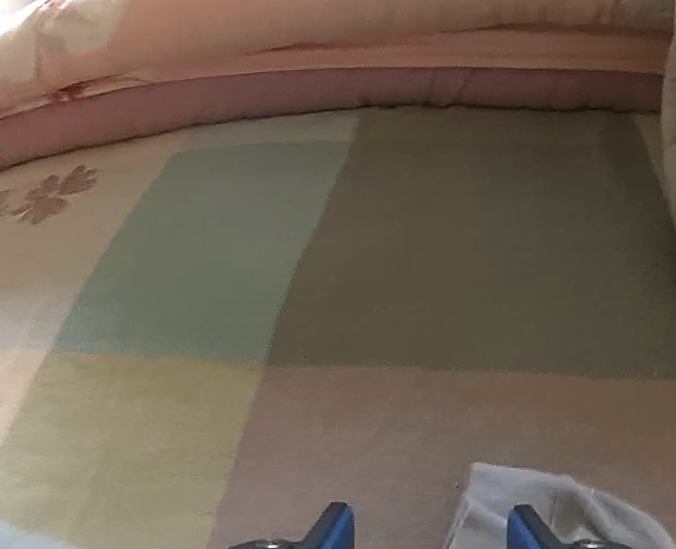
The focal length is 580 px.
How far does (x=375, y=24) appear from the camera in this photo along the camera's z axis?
1.439ft

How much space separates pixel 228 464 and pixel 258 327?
0.090 metres

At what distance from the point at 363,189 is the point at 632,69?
0.237 m

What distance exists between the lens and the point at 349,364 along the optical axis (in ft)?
1.003

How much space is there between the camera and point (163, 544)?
25.2 centimetres

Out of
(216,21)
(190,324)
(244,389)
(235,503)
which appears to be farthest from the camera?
(216,21)

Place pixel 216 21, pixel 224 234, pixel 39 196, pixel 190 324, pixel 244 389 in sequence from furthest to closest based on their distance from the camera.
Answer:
pixel 39 196
pixel 216 21
pixel 224 234
pixel 190 324
pixel 244 389

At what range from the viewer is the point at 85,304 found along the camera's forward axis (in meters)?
0.403

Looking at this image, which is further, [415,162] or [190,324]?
[415,162]

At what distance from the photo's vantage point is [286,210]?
1.378 ft

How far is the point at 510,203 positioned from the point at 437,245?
62 millimetres

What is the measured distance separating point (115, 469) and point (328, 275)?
170 millimetres

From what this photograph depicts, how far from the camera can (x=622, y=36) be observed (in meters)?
0.385

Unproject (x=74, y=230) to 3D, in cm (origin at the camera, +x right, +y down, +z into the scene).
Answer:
(-23.7, -4.7, 48.5)

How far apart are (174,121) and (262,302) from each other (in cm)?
28.7

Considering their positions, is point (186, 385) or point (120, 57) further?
point (120, 57)

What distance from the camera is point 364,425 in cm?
27.7

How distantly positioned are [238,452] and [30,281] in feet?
0.942

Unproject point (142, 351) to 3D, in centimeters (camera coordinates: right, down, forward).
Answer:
(-12.5, 4.4, 35.2)

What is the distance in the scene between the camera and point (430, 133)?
45.8 centimetres

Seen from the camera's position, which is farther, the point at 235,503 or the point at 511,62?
the point at 511,62

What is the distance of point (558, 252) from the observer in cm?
33.3

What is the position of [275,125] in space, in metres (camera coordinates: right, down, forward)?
(-0.059, -0.137, 0.521)
